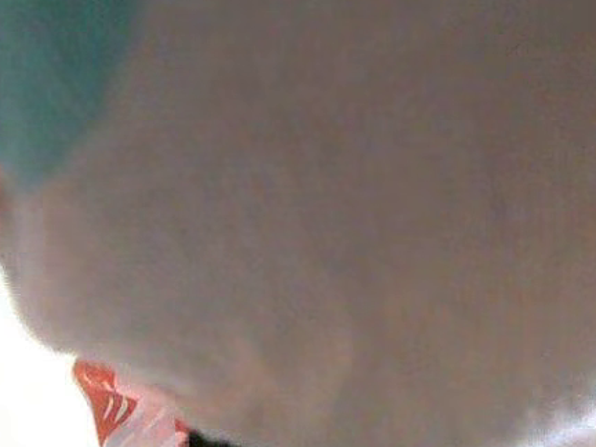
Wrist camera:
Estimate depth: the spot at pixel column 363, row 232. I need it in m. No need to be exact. 0.07 metres
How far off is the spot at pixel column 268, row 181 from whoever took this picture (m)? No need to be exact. 0.07 metres
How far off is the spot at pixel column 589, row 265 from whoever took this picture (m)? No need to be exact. 0.07 metres
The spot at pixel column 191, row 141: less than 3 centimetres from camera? No
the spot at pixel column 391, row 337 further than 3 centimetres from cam Yes
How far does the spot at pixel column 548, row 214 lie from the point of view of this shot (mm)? 73 millimetres
